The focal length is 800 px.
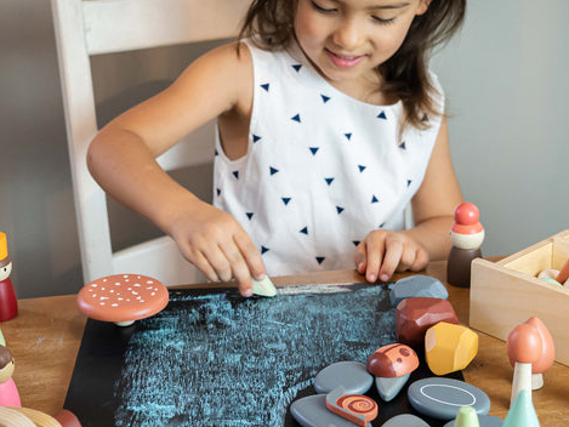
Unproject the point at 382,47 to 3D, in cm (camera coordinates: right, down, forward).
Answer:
(12, -21, 101)

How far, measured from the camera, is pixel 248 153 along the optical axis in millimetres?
1169

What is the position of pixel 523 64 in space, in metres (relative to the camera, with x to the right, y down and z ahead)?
(0.43, -0.27, 1.43)

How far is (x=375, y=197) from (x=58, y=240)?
57 centimetres

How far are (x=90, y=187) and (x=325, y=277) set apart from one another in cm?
40

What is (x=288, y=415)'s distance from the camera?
2.02ft

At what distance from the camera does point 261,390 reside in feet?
2.12

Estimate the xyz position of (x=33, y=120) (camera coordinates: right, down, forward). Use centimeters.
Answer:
(-42, -15, 132)

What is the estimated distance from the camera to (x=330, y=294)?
81cm

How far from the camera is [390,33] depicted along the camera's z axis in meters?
0.99

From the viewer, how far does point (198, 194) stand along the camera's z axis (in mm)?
1437

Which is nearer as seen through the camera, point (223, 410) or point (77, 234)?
point (223, 410)

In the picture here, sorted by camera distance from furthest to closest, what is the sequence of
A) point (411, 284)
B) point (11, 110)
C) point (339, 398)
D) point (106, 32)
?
1. point (11, 110)
2. point (106, 32)
3. point (411, 284)
4. point (339, 398)

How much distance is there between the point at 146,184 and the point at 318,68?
0.36 meters

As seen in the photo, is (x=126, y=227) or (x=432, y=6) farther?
(x=126, y=227)

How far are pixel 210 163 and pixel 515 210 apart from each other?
59 centimetres

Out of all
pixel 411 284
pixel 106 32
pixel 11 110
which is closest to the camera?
pixel 411 284

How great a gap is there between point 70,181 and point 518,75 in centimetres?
81

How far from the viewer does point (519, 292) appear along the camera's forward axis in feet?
2.36

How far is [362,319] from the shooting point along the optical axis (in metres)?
0.76

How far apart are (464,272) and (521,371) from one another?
0.22 metres

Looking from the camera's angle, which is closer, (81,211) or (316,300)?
(316,300)

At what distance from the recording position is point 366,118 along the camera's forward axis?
1167mm
